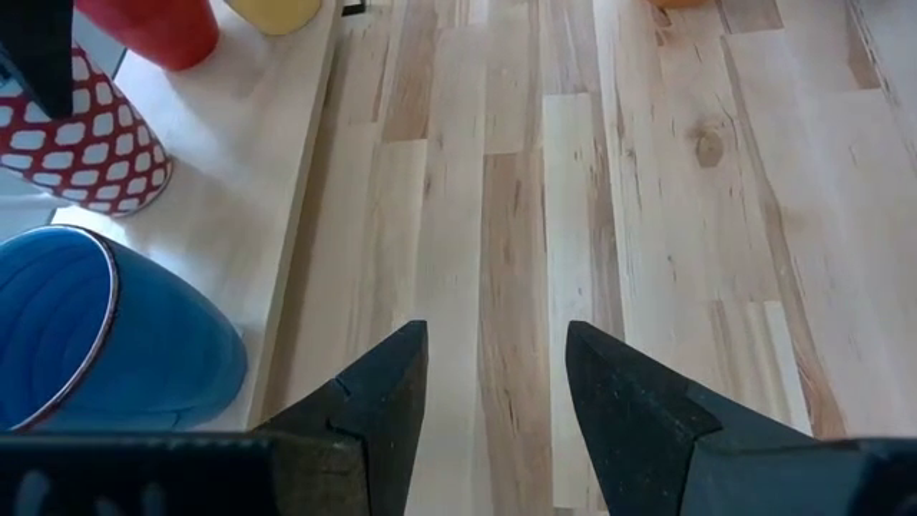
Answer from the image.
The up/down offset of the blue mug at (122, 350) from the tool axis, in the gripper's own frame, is 3.5 centimeters down.
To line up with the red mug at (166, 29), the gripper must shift left.
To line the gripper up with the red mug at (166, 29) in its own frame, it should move 22.9 centimeters to the left and 10.1 centimeters up.
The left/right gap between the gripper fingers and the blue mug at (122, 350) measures 13.7 centimeters to the left.
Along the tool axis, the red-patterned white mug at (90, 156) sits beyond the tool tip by 18.6 centimeters.
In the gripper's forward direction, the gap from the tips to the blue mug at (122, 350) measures 5.4 centimeters.
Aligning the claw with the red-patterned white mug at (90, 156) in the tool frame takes 23.6 centimeters to the left and 2.0 centimeters up.
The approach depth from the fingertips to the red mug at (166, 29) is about 28.1 centimeters.
